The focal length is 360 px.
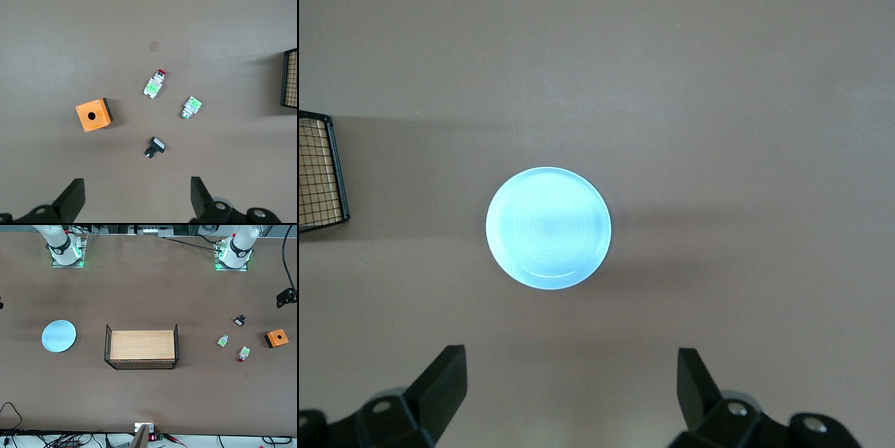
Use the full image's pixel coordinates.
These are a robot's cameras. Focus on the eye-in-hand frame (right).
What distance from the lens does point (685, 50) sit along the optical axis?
1.638 ft

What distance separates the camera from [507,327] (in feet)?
1.907

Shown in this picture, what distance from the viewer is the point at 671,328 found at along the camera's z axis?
22.72 inches

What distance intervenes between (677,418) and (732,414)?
58.4 cm

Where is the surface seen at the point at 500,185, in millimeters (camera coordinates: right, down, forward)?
(-148, -60, 540)

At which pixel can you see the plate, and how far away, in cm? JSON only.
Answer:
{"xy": [549, 227], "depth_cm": 54.8}

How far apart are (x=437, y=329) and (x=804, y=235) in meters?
0.599

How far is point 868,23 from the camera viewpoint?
489mm

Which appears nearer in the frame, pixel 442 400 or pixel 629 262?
pixel 442 400

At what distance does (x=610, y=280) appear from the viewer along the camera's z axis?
0.564 m

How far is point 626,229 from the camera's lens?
54.9cm

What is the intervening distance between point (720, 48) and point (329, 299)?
27.93 inches

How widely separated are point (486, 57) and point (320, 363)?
0.567 metres

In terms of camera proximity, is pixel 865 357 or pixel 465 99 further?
pixel 865 357

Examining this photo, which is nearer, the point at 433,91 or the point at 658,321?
the point at 433,91

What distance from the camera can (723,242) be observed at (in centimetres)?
54.9

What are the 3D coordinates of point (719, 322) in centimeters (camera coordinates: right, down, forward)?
(19.2, 15.5, 57.4)

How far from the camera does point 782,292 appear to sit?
56.3 cm
